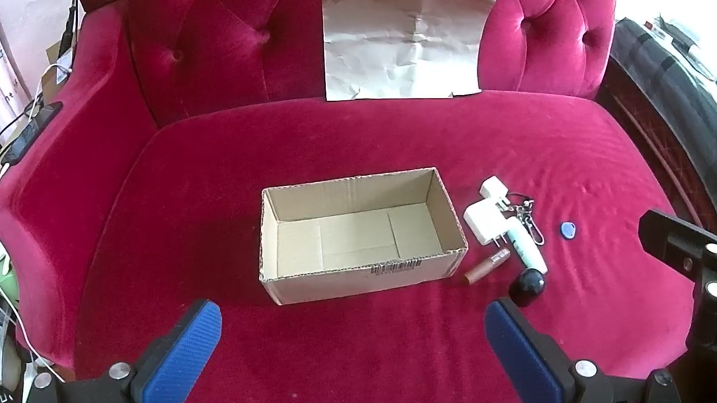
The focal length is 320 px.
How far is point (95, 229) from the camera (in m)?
0.412
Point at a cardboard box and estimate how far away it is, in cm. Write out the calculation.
Location: (351, 236)
Edge pixels: (352, 177), (367, 292)
Size in pixels = √((367 - 352)² + (292 - 177)²) = 116 px
Actual size ≈ 13.3 cm
Depth = focal length × actual size / size in pixels = 320 × 13.3 / 116 = 36.7 cm
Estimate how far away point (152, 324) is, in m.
0.333
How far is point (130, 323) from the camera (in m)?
0.332
